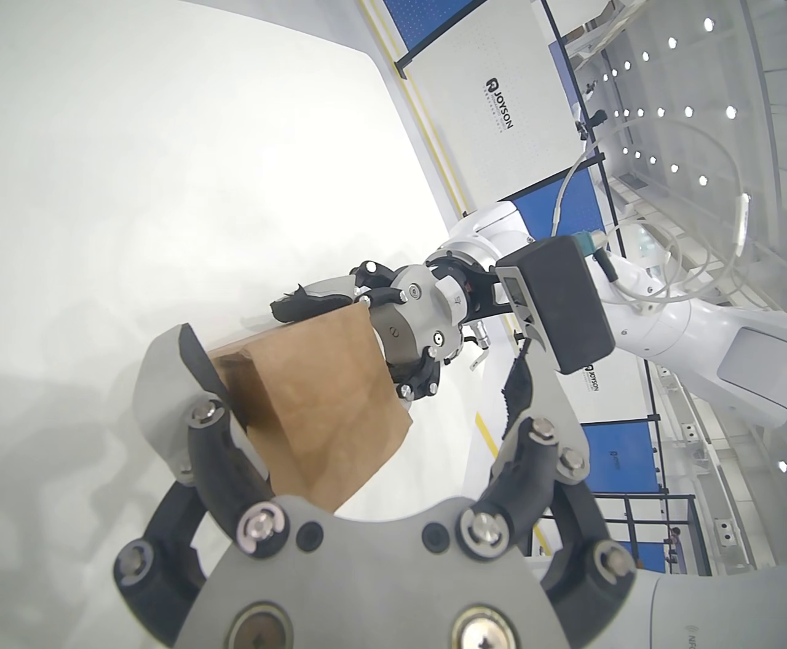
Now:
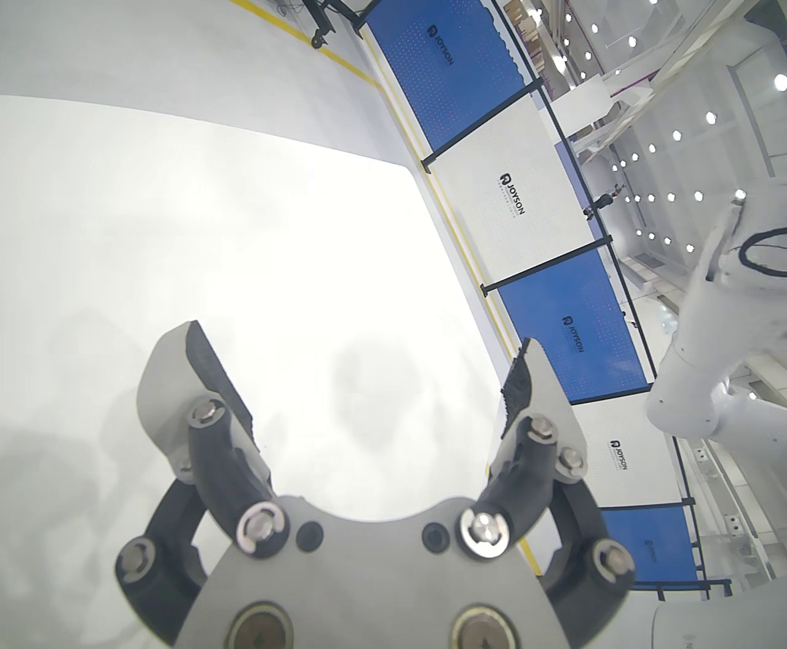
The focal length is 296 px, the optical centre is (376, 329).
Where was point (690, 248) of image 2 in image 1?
[674, 168]
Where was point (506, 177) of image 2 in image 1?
[493, 83]
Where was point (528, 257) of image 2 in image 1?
[513, 180]
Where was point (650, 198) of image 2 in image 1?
[640, 112]
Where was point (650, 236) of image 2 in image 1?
[636, 154]
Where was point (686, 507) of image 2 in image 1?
[651, 423]
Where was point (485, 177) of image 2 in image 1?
[469, 83]
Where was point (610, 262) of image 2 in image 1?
[601, 185]
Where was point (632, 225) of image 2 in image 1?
[619, 142]
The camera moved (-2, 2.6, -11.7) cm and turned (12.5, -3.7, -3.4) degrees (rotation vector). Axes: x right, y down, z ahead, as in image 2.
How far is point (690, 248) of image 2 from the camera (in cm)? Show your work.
In image 1: (674, 168)
Lens distortion: too large to triangulate
Estimated depth ≈ 443.1 cm
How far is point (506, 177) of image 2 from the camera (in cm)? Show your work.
In image 1: (493, 83)
Lens distortion: too large to triangulate
Estimated depth ≈ 265.2 cm
